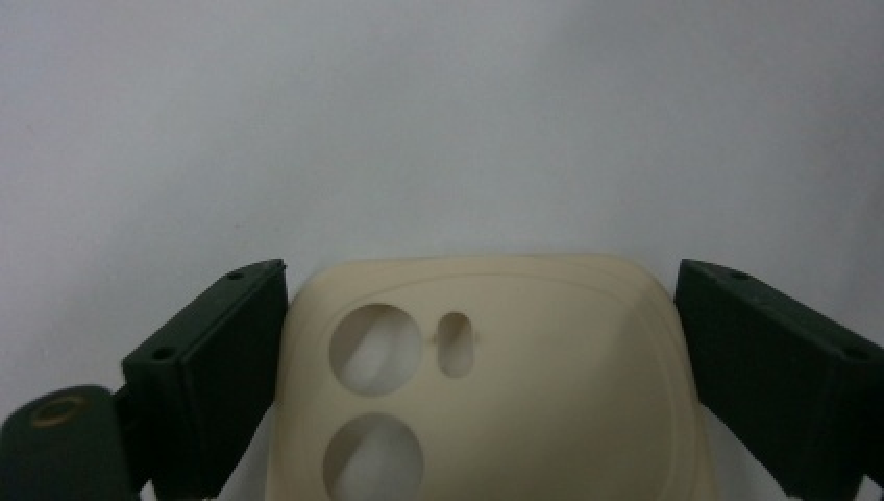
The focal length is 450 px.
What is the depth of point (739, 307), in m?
0.074
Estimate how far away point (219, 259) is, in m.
0.111
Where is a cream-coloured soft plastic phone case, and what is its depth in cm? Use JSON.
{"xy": [486, 380], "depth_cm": 8.0}
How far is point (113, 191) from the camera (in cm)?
11.7
